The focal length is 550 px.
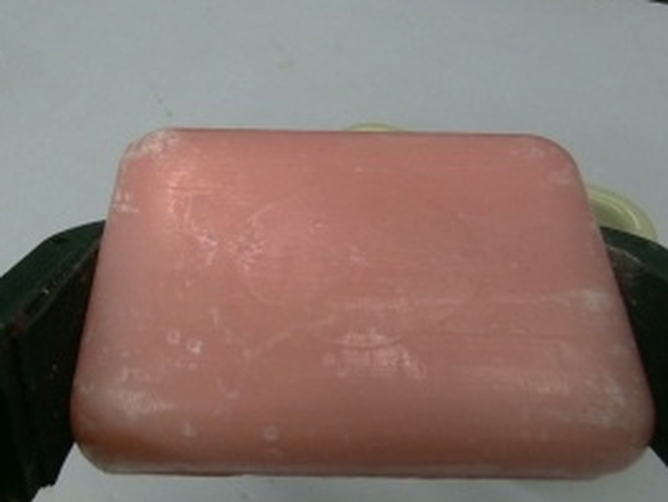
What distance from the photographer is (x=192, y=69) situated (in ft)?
1.009

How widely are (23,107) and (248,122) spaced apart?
14.1 centimetres

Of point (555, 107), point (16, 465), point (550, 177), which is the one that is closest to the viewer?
point (16, 465)

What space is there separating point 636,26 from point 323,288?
0.296 meters

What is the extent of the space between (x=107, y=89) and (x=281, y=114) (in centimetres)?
11.0

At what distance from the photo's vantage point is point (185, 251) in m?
0.075

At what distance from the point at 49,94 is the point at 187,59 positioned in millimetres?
85

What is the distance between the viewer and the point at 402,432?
6.6 centimetres

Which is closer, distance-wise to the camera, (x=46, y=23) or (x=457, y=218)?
(x=457, y=218)

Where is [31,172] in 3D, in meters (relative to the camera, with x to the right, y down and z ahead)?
(-0.158, -0.041, 0.274)

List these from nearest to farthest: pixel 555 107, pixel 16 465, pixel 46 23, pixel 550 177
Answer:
1. pixel 16 465
2. pixel 550 177
3. pixel 555 107
4. pixel 46 23

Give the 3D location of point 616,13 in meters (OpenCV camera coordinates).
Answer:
(0.151, -0.127, 0.299)

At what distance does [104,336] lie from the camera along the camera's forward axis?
6.9 cm

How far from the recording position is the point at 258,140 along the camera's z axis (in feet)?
0.279

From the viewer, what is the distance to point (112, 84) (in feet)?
1.008

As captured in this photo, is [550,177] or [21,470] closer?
[21,470]

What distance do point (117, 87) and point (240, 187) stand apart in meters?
0.266

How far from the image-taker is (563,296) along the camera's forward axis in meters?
0.075

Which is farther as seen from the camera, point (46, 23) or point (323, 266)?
point (46, 23)

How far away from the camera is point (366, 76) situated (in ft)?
0.948

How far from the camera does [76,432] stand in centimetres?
6.7

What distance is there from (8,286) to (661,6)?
1.127ft

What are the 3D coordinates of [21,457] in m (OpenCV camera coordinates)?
(-0.037, 0.025, 0.064)
